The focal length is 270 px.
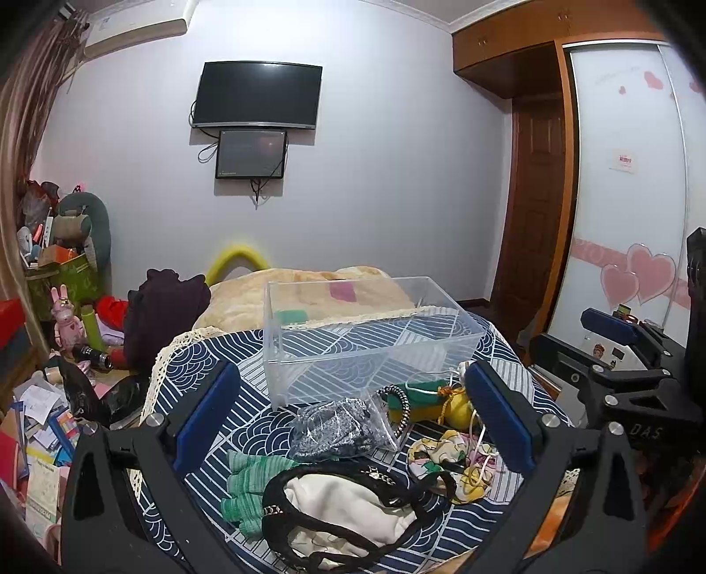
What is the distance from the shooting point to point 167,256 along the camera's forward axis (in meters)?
1.373

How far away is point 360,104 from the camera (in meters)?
1.469

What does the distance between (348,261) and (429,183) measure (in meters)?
0.824

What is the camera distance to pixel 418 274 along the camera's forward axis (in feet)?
6.763

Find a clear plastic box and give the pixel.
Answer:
(371, 340)

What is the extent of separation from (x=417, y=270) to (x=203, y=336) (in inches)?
72.25

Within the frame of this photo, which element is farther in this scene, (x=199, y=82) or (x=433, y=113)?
(x=433, y=113)

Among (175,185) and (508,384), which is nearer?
(508,384)

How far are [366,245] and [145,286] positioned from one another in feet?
4.559

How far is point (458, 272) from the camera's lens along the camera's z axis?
220.6cm

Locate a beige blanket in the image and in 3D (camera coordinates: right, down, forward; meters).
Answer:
(283, 287), at (-0.098, 0.003, 0.372)

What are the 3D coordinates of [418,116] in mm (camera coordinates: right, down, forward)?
(466, -1197, 1621)

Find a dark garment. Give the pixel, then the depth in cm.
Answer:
[168,314], 64.6 cm

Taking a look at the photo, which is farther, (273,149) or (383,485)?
(273,149)

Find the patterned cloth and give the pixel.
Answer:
(208, 367)

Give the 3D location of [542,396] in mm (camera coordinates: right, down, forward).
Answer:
(263, 155, 287)

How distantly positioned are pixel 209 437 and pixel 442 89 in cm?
229.1

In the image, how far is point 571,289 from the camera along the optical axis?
1.065 metres

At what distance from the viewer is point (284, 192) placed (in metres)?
1.520

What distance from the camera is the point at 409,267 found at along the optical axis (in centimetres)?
201.3

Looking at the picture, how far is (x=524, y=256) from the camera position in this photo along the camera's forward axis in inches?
75.56
